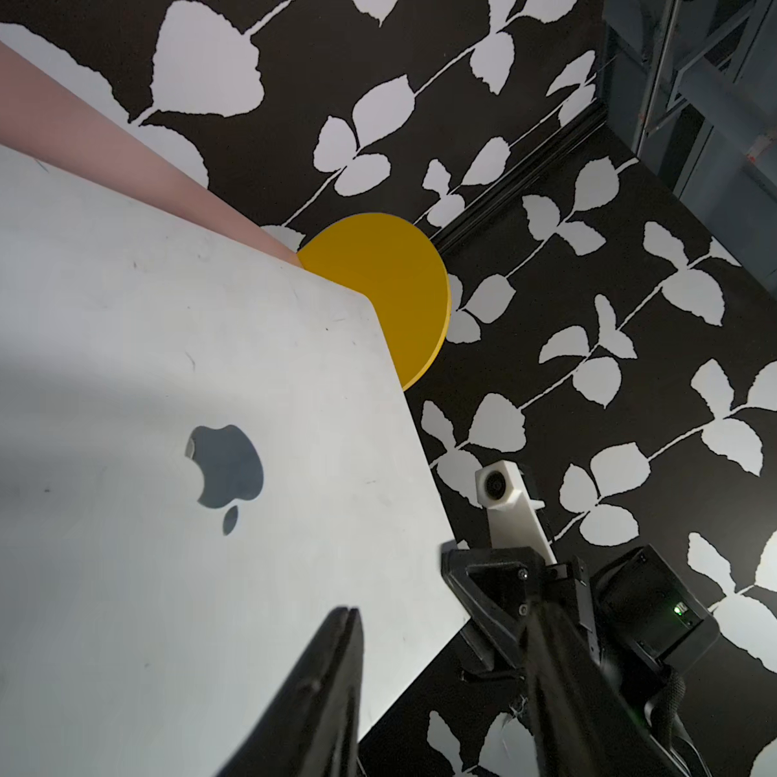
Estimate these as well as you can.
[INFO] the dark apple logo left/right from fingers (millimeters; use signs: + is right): -93
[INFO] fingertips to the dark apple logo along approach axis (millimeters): 89
